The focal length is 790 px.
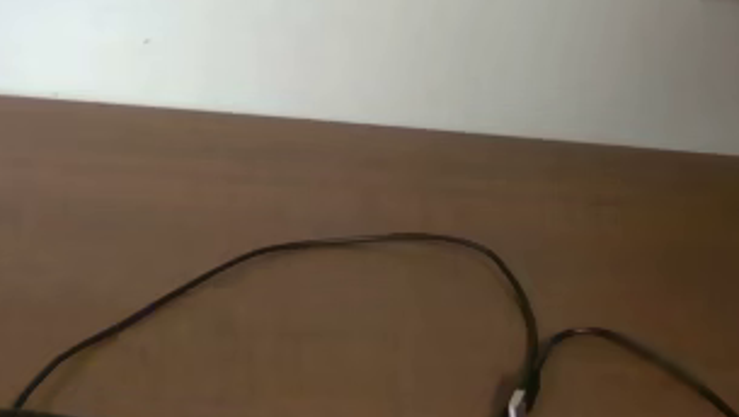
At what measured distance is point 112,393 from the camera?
0.336m

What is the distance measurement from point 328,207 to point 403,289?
94 mm

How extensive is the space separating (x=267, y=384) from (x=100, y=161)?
0.791 feet

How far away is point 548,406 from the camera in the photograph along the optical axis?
0.374 metres

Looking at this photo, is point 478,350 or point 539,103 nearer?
point 478,350

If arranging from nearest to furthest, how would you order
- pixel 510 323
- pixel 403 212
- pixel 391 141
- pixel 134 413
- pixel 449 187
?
pixel 134 413
pixel 510 323
pixel 403 212
pixel 449 187
pixel 391 141

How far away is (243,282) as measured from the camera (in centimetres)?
42.3

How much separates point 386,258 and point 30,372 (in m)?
0.208

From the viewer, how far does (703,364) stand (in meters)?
0.419

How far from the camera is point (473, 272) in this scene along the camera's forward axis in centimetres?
46.4

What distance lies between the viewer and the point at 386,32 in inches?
24.02

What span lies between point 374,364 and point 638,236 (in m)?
0.238

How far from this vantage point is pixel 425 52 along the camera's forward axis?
0.621 m

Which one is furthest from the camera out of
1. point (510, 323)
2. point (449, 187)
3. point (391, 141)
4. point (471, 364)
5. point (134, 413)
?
point (391, 141)

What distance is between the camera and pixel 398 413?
0.353 meters

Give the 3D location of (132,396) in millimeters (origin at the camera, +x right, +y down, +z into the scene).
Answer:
(-104, 82, 336)

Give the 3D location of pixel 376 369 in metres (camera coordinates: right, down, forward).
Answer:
(0.003, 0.077, 0.377)

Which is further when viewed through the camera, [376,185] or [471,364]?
[376,185]

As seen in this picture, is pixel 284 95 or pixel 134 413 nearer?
pixel 134 413

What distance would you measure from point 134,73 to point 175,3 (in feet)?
0.217

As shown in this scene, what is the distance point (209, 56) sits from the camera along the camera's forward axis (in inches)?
23.71

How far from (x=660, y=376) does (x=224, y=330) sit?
0.717 feet

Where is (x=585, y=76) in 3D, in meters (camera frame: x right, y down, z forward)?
(0.172, -0.106, 0.647)
